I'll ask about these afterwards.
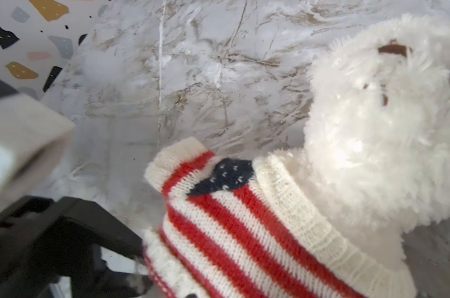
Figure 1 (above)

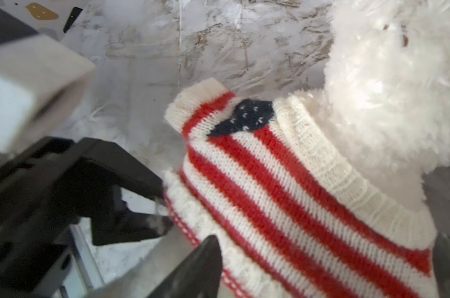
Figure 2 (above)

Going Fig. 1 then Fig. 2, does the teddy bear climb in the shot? Yes.
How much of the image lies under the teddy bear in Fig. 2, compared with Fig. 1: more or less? More.
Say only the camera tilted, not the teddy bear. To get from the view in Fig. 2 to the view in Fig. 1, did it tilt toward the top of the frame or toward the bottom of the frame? Toward the top of the frame.
